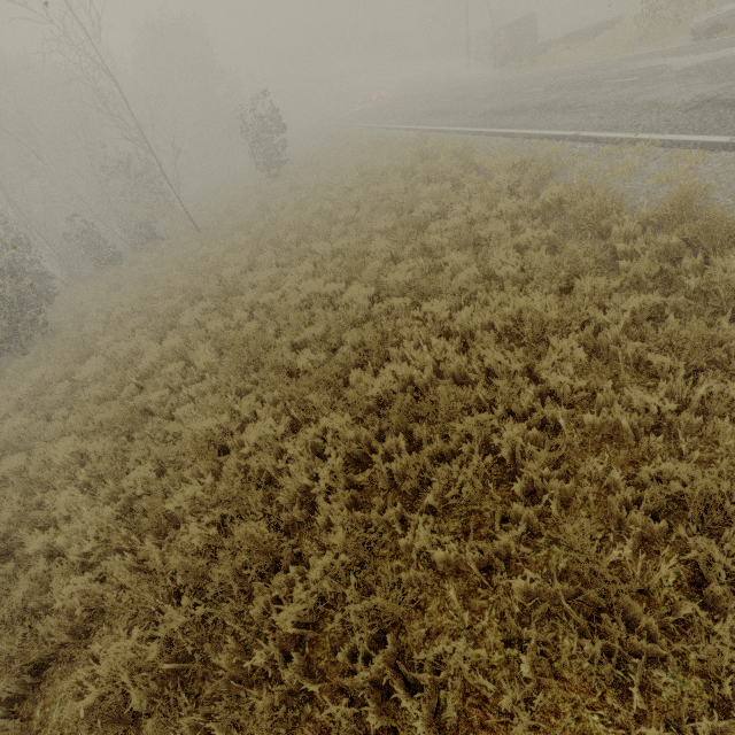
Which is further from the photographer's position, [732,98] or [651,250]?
[732,98]

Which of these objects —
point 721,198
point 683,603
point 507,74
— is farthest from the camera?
point 507,74

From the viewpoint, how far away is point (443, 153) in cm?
1355

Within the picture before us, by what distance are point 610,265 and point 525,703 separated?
5.84 metres

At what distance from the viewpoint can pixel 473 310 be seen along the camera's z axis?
6.41 meters

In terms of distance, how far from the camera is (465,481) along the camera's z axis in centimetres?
375

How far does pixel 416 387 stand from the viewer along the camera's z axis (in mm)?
5477

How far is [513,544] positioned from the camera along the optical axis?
122 inches

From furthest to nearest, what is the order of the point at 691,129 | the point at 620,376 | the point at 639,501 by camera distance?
1. the point at 691,129
2. the point at 620,376
3. the point at 639,501

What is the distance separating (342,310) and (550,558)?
5491 millimetres

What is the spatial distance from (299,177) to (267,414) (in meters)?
21.4

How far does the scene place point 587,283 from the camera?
506cm

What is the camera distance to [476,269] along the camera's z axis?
253 inches

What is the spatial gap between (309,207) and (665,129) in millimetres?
11744

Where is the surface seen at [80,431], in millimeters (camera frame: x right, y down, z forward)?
(-5644, 1255, 7238)

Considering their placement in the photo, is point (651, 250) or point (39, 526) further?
point (39, 526)

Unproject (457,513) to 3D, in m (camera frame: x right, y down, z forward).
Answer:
(0.94, 1.53, 3.83)

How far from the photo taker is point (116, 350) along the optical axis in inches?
397

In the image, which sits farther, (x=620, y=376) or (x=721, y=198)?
(x=721, y=198)

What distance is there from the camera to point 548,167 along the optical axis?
30.5 ft

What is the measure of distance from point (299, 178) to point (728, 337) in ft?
69.2

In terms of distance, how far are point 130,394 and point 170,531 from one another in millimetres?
4807
